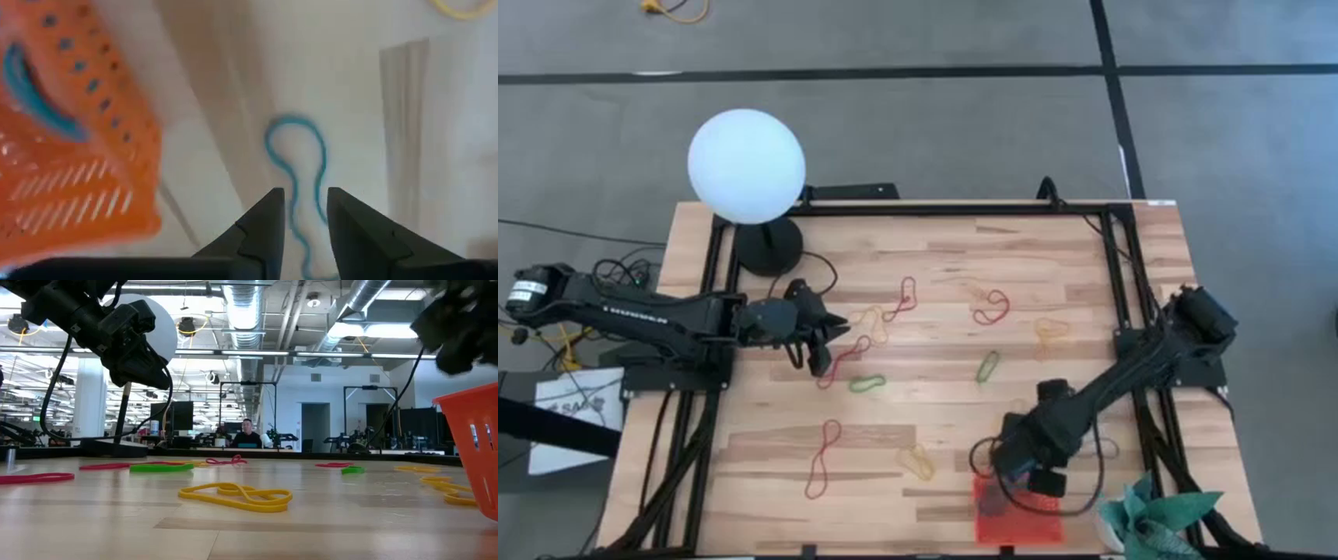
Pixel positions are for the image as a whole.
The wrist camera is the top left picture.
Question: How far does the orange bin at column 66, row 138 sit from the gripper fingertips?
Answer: 12.9cm

